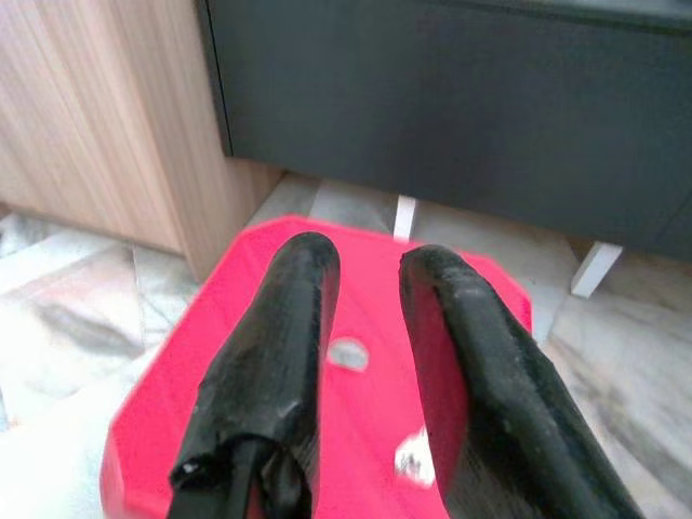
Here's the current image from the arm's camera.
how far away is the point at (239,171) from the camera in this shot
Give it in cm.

92.4 centimetres

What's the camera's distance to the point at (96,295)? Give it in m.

0.881 metres

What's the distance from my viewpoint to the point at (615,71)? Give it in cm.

54.9 centimetres

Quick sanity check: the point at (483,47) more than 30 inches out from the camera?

no

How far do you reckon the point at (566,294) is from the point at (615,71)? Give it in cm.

50.5 centimetres

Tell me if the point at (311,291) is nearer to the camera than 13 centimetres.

yes

